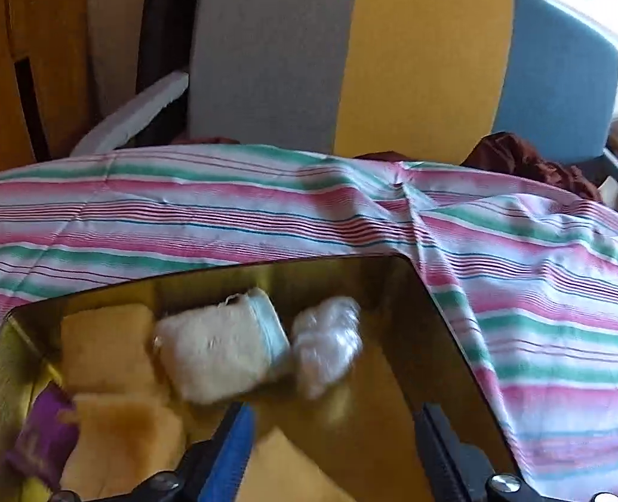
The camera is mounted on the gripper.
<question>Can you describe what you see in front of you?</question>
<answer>I see an open, shiny-sided container with several tan, block-like pieces, a whitish bundle, a crumpled clear or silvery wrapped item and a small wrapper at the left. It sits on a striped cloth, with a panelled seat or cushion behind it. My two gripper fingers reach in from the bottom of the view.</answer>
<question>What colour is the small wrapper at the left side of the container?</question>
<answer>It's purple.</answer>
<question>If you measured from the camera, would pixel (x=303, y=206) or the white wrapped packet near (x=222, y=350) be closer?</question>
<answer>white wrapped packet near (x=222, y=350)</answer>
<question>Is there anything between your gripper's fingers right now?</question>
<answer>No, the fingers are open and I'm not gripping anything, though they're over the container.</answer>
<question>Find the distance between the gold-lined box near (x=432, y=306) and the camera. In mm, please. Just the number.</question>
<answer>200</answer>
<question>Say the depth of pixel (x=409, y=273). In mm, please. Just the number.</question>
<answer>223</answer>
